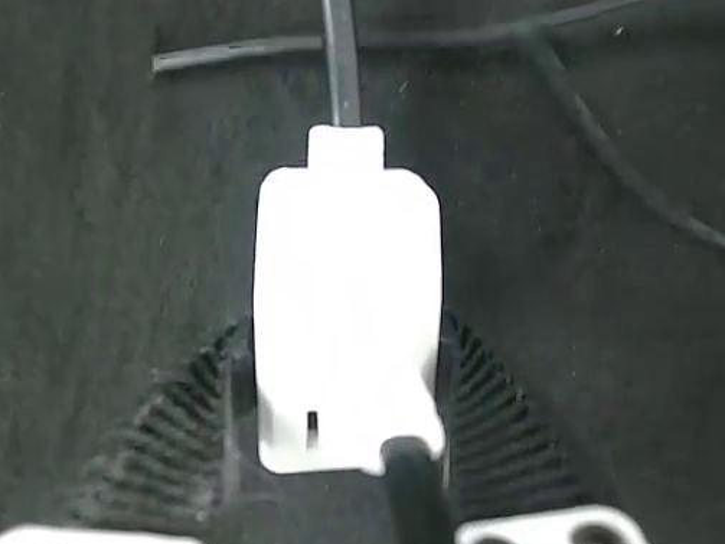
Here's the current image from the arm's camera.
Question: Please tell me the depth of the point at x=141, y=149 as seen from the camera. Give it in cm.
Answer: 13.8 cm.

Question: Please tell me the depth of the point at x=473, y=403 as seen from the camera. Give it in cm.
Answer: 10.3 cm.

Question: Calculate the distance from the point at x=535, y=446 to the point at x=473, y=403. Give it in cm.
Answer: 1.2 cm.

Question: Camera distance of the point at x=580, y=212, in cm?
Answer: 14.3 cm.

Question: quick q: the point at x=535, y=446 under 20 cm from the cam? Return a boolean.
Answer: True

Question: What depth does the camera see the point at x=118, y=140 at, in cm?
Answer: 13.8 cm.

